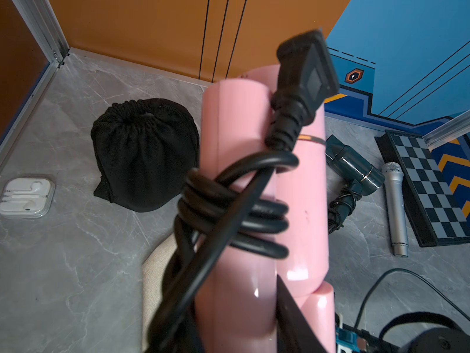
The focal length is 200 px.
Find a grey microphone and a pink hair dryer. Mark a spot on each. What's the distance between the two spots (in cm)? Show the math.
Grey microphone: at (391, 171), depth ≈ 53.4 cm
Pink hair dryer: at (246, 293), depth ≈ 6.6 cm
Difference in the image plane ≈ 42.1 cm
Depth difference = 53.4 - 6.6 = 46.8 cm
Total distance = sqrt(difference in the image plane^2 + depth difference^2) = sqrt(42.1^2 + 46.8^2) = 62.9 cm
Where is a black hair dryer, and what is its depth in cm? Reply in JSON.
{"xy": [364, 178], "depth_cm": 47.3}
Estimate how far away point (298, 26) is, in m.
0.439
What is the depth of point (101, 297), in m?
0.300
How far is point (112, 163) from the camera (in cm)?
21.6
